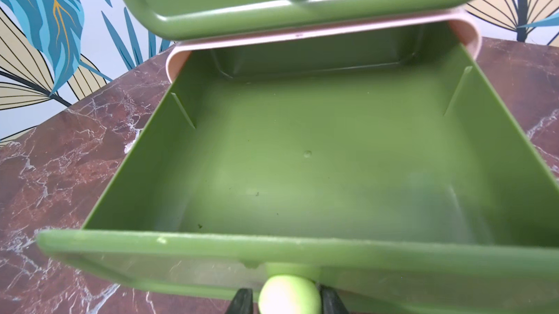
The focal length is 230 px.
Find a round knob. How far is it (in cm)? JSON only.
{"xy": [288, 301], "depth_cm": 7.8}
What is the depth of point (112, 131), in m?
0.375
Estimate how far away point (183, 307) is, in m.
0.200
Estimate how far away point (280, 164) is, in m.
0.155
